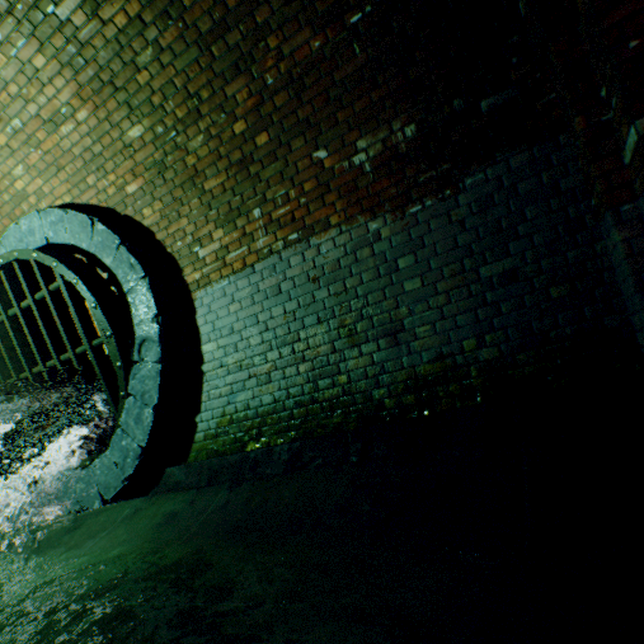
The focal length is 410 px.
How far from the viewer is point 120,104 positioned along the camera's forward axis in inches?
162

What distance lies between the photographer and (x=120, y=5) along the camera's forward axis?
3.60 m

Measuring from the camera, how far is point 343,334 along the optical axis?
3.33 m

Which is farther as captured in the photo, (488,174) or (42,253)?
(42,253)

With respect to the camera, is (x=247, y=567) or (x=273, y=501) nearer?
(x=247, y=567)

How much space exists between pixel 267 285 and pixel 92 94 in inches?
96.5

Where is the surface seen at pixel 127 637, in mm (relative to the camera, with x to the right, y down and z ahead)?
(-1005, 1641, 2093)

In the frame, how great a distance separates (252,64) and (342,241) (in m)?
1.65

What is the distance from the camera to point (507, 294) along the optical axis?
2691 mm

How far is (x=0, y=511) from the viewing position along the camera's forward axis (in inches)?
230

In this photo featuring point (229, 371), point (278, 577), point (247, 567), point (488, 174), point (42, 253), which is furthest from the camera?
point (42, 253)

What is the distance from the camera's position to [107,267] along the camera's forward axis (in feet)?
14.7

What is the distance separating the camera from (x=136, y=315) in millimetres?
4253

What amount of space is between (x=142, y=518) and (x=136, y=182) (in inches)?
131

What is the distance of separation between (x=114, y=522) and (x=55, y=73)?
422 cm

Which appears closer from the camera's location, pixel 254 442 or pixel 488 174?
pixel 488 174

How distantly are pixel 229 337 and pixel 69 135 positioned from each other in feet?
8.67

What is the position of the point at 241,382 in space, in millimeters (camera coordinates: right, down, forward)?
(-741, 585, 3862)

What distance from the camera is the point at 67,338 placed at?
460 cm

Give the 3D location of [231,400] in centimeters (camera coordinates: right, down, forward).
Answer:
(-85, 76, 391)

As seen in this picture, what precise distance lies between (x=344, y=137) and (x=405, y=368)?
1.92m

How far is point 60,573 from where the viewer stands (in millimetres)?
3232

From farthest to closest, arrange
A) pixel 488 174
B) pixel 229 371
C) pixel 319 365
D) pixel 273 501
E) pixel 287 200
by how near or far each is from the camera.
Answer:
pixel 229 371, pixel 287 200, pixel 319 365, pixel 273 501, pixel 488 174
